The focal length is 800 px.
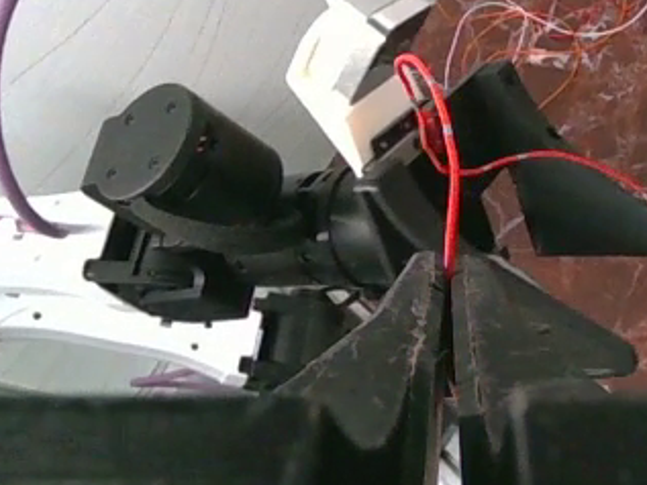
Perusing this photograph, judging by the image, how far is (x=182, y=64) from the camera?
0.84 metres

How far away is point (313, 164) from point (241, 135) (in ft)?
1.97

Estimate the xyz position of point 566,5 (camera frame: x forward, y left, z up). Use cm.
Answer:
(73.0, -23.2, 22.8)

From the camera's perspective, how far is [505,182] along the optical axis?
689mm

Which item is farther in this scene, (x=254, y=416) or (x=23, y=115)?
(x=23, y=115)

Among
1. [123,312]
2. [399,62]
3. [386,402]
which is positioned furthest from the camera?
[123,312]

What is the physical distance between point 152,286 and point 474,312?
1.100 ft

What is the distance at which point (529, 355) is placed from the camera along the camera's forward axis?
0.297 feet

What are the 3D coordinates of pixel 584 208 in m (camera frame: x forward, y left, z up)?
(0.365, -0.123, 0.015)

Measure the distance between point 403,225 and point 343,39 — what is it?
7.7 cm

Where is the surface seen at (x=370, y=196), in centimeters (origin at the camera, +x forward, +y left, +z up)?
(28.7, -1.7, 1.6)

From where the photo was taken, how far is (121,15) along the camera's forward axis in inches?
31.10

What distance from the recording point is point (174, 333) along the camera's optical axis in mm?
547

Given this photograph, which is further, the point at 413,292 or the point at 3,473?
the point at 413,292

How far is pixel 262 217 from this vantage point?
1.232 feet

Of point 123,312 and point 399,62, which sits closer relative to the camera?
point 399,62

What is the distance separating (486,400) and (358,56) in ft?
0.80

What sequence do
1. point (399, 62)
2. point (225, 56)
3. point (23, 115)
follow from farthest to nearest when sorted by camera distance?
1. point (225, 56)
2. point (23, 115)
3. point (399, 62)

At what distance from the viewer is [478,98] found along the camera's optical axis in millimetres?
365

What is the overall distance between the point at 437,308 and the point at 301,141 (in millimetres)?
841

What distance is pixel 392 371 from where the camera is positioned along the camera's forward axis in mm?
88

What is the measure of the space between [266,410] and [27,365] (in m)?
0.94

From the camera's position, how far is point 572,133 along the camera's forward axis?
0.67 m
